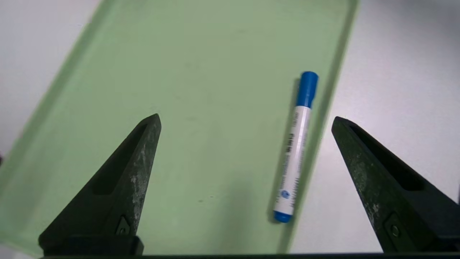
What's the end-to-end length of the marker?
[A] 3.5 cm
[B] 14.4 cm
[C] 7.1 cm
[B]
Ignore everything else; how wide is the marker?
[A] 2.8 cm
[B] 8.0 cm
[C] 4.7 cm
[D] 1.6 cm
[D]
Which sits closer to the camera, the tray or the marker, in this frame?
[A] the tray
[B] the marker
[B]
